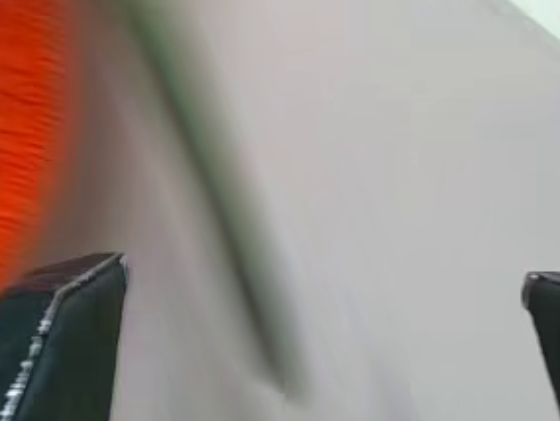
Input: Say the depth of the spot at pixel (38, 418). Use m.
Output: 0.064m.
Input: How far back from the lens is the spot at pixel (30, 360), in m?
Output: 0.066m.
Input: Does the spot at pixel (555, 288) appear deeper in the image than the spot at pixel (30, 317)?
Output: Yes.
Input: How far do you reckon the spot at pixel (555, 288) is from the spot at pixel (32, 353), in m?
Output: 0.065m.
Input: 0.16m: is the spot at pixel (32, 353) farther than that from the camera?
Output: No.
